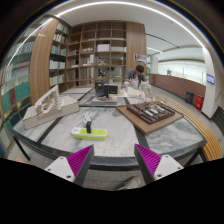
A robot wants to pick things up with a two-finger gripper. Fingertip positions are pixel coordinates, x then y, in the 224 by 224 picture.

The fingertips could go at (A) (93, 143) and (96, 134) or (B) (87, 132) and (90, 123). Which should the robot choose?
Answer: B

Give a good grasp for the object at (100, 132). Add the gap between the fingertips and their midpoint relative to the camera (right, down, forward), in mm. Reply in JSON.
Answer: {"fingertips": [[84, 127], [95, 127]], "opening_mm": 61, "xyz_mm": [-117, 81, 445]}

